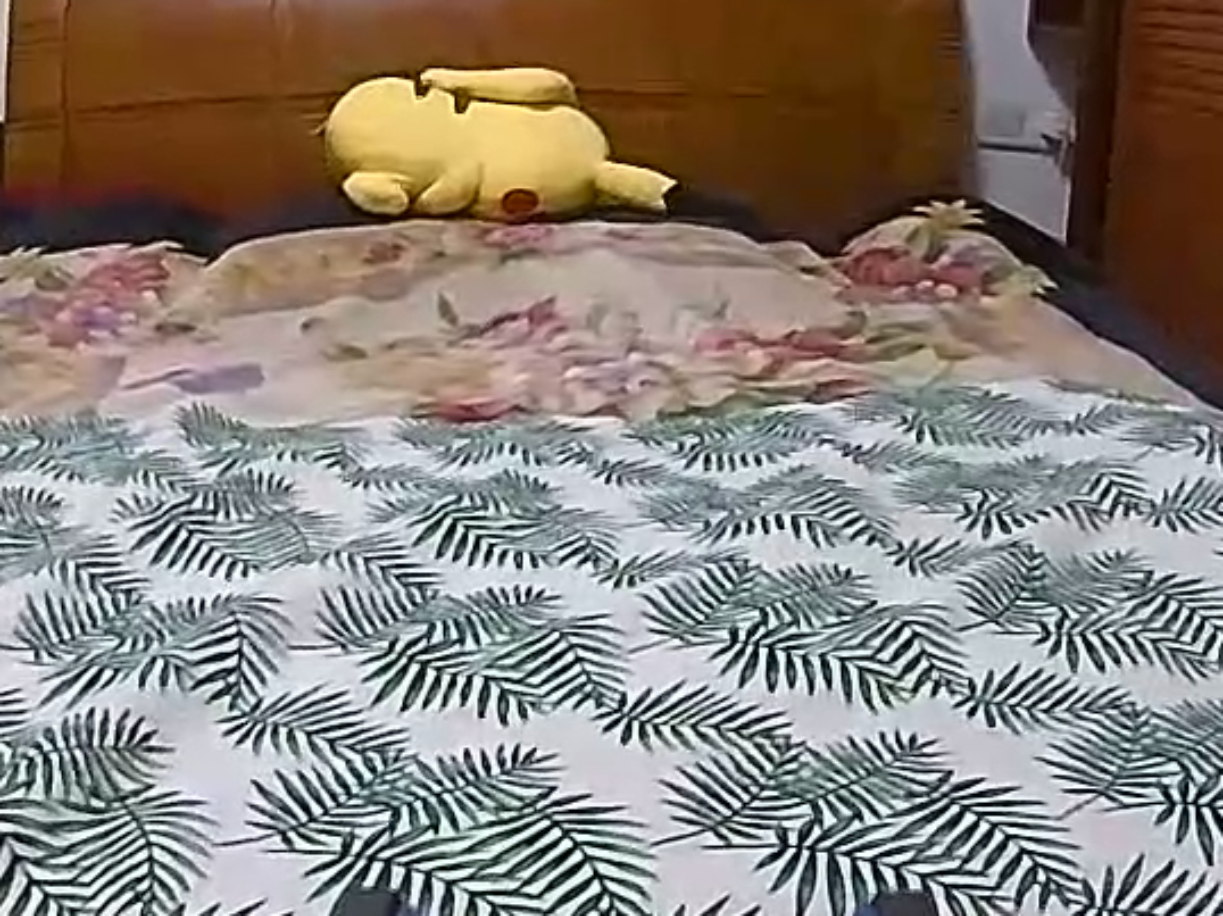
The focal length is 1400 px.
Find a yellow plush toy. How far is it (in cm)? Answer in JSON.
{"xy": [478, 142], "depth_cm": 180.6}
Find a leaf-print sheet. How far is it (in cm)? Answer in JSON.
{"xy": [558, 653], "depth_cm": 83.7}
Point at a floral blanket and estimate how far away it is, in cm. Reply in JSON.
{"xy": [489, 326], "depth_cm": 159.8}
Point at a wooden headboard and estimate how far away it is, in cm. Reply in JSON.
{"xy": [489, 19], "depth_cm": 195.2}
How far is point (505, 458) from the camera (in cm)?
115.3
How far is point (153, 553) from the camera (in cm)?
93.5
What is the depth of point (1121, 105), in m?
1.79
